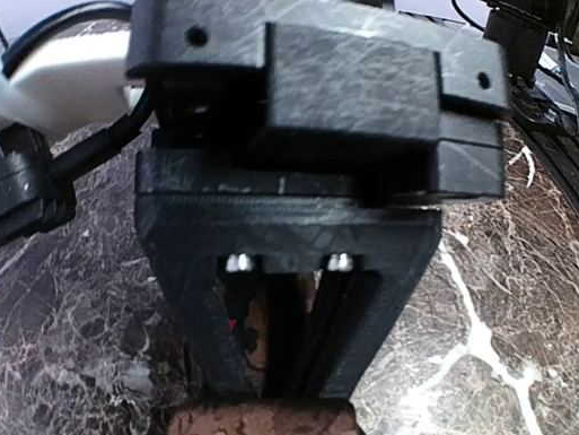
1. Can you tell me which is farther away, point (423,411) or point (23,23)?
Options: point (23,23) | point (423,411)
point (23,23)
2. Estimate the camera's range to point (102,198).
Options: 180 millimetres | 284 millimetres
180 millimetres
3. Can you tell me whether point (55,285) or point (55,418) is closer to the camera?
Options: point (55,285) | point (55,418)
point (55,418)
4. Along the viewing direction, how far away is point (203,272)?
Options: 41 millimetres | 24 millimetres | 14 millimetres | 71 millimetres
71 millimetres
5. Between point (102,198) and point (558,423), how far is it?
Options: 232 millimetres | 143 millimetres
232 millimetres
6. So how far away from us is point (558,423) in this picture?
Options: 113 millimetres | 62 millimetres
113 millimetres
